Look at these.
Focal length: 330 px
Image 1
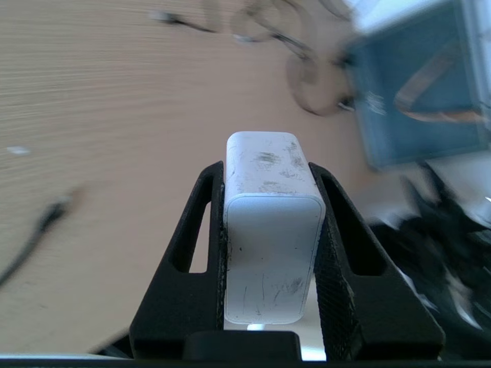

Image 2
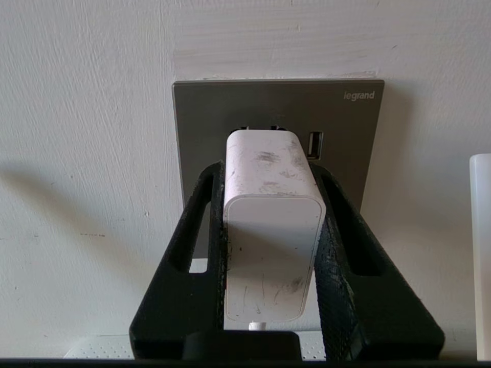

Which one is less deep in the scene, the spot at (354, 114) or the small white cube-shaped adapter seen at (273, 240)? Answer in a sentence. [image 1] The small white cube-shaped adapter seen at (273, 240) is the nearer one.
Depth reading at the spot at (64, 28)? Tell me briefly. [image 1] 0.377 meters, roughly.
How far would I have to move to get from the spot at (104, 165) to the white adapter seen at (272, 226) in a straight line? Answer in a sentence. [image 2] I get 0.104 meters.
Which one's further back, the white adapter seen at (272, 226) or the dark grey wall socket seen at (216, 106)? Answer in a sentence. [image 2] The dark grey wall socket is further away.
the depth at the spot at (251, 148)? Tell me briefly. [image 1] Approximately 0.119 meters.
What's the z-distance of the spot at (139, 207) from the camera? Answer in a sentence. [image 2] It's about 0.174 meters away.
